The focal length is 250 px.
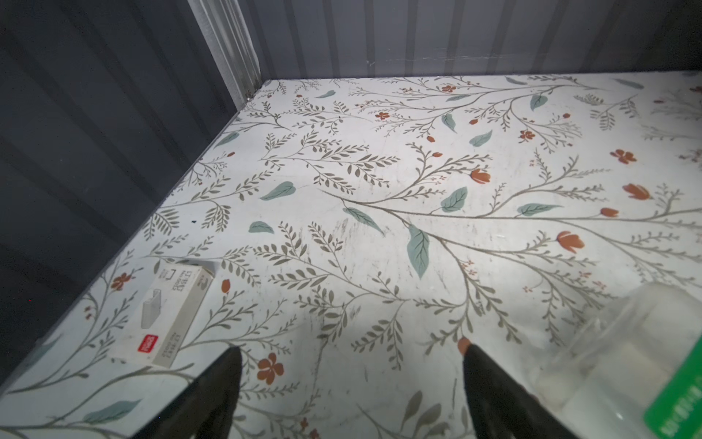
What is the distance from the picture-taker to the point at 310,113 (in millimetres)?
301

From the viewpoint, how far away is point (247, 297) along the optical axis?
165 mm

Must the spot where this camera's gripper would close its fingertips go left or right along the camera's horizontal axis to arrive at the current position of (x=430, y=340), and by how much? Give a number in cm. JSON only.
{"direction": "right", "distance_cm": 4.5}

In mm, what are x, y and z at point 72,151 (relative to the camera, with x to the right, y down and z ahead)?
(-253, -58, 222)

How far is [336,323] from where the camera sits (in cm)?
14.8

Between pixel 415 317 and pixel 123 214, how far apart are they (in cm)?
31.7

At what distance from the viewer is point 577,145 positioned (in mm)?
217

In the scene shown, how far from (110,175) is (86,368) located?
0.186 metres

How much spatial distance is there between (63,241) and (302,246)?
0.740 feet

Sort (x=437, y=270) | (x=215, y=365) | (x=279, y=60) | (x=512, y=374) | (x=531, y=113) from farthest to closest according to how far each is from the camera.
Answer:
(x=279, y=60) > (x=531, y=113) > (x=437, y=270) > (x=512, y=374) > (x=215, y=365)

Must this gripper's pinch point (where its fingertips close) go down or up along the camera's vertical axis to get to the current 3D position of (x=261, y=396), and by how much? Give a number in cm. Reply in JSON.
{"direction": "down", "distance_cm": 3.6}

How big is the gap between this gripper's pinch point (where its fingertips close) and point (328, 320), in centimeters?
5.8

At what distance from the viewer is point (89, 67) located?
0.228 m

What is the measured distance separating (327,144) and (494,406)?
0.233 m

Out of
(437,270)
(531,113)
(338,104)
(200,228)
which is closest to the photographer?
(437,270)

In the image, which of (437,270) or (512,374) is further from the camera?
(437,270)

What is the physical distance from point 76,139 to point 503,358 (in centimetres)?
36.9

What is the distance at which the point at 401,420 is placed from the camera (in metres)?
0.118

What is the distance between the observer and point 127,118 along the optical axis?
264 millimetres

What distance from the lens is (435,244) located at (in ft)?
0.567

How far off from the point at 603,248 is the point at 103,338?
0.326m

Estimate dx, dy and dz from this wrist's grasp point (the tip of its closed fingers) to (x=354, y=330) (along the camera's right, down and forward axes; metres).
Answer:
(0.003, 0.010, 0.051)

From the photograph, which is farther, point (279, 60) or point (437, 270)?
point (279, 60)

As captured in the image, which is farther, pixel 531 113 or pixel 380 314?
pixel 531 113

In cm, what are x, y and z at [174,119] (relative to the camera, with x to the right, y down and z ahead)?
(-22.7, -12.1, 31.7)

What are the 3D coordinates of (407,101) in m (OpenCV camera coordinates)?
(0.067, -0.131, 0.293)

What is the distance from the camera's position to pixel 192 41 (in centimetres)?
33.4
